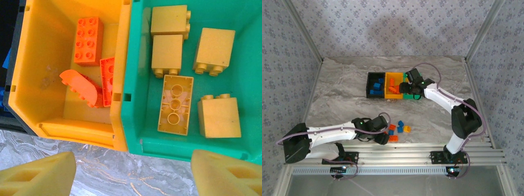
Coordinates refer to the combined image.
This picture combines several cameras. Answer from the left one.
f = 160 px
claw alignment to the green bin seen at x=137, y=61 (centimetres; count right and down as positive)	+0.4, -4.2
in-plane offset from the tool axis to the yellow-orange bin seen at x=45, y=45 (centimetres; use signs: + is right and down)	-10.4, -4.9
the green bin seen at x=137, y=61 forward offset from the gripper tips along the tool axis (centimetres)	6.6
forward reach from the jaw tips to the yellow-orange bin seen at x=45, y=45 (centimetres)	13.0
